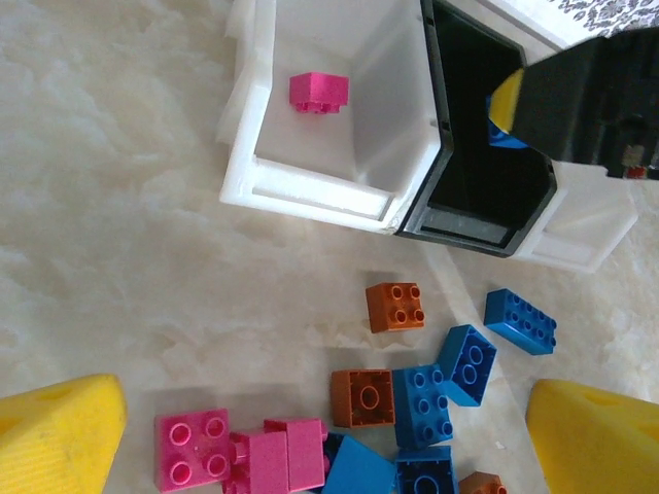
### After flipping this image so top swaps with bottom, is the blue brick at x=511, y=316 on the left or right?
right

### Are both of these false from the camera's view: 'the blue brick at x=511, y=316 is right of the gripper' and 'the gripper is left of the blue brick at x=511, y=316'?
no

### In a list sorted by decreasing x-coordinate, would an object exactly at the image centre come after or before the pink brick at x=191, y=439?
before

